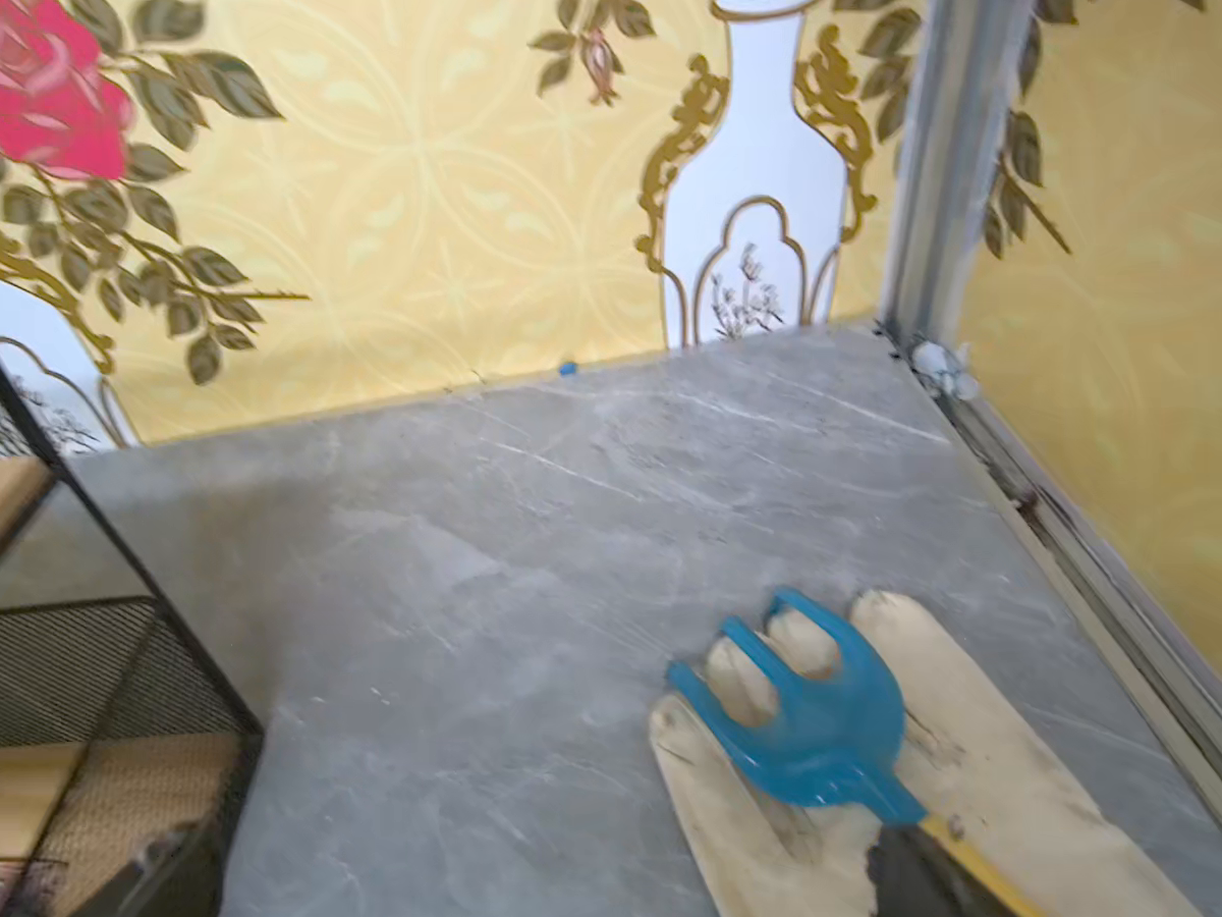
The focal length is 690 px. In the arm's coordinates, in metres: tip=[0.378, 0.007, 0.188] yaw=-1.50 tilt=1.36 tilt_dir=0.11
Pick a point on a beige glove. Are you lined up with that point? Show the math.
Beige glove: at (1013, 805)
Where the gripper would land if lowered straight down: below the picture
Offset right in the picture ≈ 0.143 m
Offset up in the picture ≈ 0.080 m
Picture right, in the arm's axes = (cos(yaw), sin(yaw)) = (cos(-1.50), sin(-1.50)) = (0.071, -0.997)
Picture up, in the arm's axes = (-sin(yaw), cos(yaw)) = (0.997, 0.071)
Move = offset right × picture right + offset up × picture up = 0.143 × (0.071, -0.997) + 0.080 × (0.997, 0.071) = (0.090, -0.137) m
New position = tip + move = (0.378, 0.007) + (0.090, -0.137) = (0.468, -0.130) m
Length of the move = √(0.090² + (-0.137)²) = 0.164 m
Lined up (within 0.02 m)? 0.164 ≥ 0.02, so no
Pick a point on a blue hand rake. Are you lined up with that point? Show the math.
Blue hand rake: at (813, 721)
Where the gripper would land if lowered straight down: below the picture
Offset right in the picture ≈ 0.080 m
Offset up in the picture ≈ 0.107 m
Picture right, in the arm's axes = (cos(yaw), sin(yaw)) = (cos(-1.50), sin(-1.50)) = (0.071, -0.997)
Picture up, in the arm's axes = (-sin(yaw), cos(yaw)) = (0.997, 0.071)
Move = offset right × picture right + offset up × picture up = 0.080 × (0.071, -0.997) + 0.107 × (0.997, 0.071) = (0.112, -0.072) m
New position = tip + move = (0.378, 0.007) + (0.112, -0.072) = (0.490, -0.065) m
Length of the move = √(0.112² + (-0.072)²) = 0.133 m
Lined up (within 0.02 m)? 0.133 ≥ 0.02, so no
